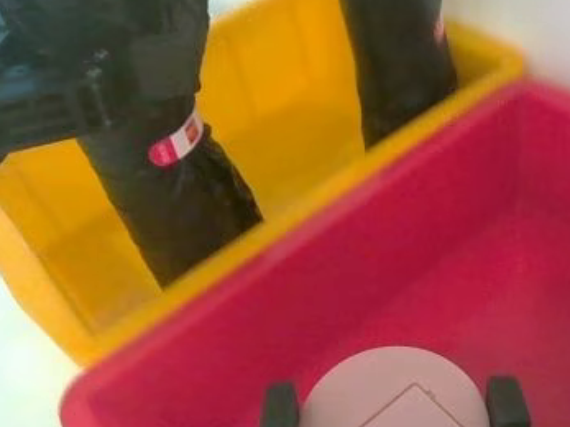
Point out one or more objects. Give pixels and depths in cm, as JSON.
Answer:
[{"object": "bag", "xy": [110, 5], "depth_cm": 20.6}]

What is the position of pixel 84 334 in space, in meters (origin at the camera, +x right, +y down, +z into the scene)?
(-0.073, 0.045, 0.243)

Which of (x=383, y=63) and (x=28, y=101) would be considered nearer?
(x=28, y=101)

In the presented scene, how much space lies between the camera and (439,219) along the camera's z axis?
0.979 feet

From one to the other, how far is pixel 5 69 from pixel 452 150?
0.174 meters

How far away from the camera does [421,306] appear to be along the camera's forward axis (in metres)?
0.300

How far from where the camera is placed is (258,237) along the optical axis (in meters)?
0.260

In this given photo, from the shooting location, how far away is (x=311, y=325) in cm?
27.9

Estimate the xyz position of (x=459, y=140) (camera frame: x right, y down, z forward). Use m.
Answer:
(0.077, -0.032, 0.284)

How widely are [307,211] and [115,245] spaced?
16.1 cm

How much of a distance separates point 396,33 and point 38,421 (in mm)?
240

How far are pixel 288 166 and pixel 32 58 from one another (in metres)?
0.211

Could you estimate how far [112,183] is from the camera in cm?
26.1

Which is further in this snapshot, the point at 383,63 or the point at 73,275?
the point at 73,275

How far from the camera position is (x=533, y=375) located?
0.259m

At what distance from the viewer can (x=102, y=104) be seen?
21.4 centimetres

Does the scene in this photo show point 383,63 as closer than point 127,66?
No

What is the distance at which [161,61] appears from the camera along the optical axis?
0.220 m
